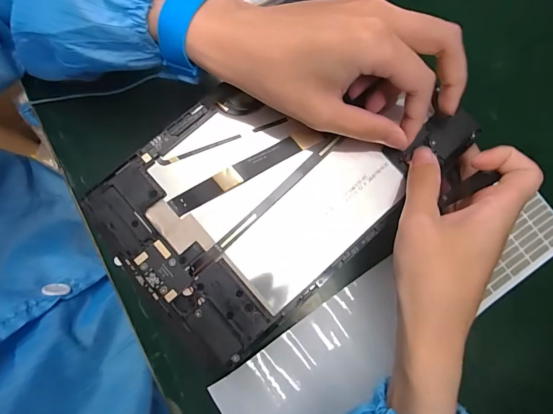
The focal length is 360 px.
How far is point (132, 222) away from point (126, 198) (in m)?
0.017

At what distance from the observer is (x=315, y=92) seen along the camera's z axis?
0.208 metres

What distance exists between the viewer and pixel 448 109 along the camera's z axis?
0.755 ft

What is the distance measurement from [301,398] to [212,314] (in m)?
0.123

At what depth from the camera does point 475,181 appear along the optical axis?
0.226 meters

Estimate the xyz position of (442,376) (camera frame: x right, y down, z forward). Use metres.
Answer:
(0.091, 0.092, 0.192)

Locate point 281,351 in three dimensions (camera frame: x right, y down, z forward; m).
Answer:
(0.005, 0.128, 0.315)

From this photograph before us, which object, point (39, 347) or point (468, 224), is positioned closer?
point (468, 224)

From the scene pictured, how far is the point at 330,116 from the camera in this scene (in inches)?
8.49

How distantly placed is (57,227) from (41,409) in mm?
186

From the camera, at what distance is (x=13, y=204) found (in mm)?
340

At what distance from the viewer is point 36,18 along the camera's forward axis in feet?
0.745

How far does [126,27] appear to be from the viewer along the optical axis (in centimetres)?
21.8

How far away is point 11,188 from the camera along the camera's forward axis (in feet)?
1.130

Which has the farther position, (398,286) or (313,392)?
(313,392)

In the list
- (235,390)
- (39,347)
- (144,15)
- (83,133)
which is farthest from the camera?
(83,133)

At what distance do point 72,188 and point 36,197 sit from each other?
9.0cm

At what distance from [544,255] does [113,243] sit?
372 mm

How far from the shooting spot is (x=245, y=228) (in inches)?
9.49

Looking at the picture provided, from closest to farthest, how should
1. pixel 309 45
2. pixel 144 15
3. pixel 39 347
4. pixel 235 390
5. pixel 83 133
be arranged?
pixel 309 45, pixel 144 15, pixel 39 347, pixel 235 390, pixel 83 133

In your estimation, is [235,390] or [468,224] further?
[235,390]

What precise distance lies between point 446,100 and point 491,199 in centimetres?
6.9

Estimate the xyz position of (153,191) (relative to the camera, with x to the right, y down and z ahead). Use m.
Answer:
(-0.082, -0.010, 0.242)
